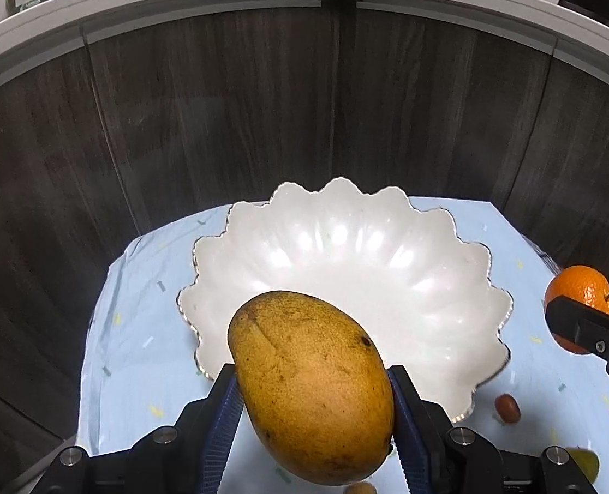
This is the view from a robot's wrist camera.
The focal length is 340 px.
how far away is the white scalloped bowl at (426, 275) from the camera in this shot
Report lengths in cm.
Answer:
Approximately 34.0 centimeters
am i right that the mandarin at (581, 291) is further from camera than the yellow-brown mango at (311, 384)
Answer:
Yep
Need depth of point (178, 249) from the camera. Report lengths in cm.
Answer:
Approximately 38.6 centimeters
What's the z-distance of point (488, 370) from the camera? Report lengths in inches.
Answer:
Approximately 8.3 inches
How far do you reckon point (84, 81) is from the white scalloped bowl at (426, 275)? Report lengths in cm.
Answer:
Approximately 46.5 centimeters
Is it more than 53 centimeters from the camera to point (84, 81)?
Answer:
Nope
